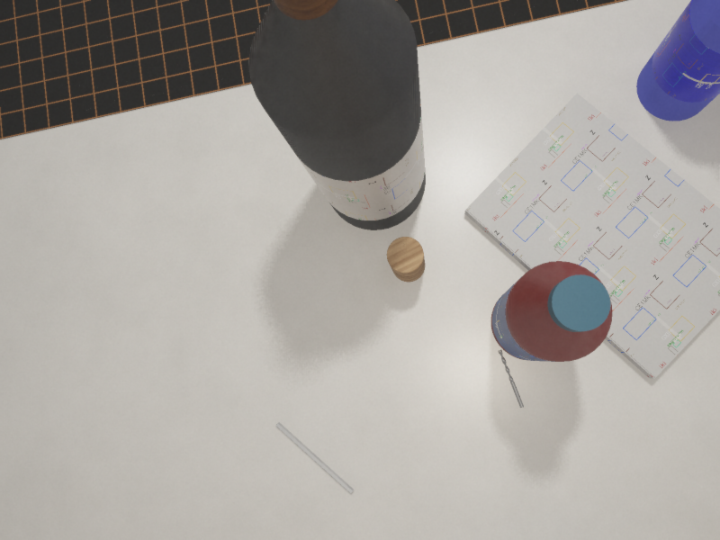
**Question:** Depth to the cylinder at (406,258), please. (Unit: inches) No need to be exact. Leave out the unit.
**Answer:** 19

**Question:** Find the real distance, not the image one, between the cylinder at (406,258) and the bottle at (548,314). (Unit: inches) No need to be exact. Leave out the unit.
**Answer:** 6

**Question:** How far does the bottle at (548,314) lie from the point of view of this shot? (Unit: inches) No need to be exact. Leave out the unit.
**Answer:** 14

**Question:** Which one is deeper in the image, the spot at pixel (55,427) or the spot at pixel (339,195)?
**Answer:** spot at pixel (55,427)

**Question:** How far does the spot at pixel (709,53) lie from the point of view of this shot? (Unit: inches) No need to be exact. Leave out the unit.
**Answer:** 17

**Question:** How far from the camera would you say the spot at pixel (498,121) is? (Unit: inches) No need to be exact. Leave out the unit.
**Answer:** 22

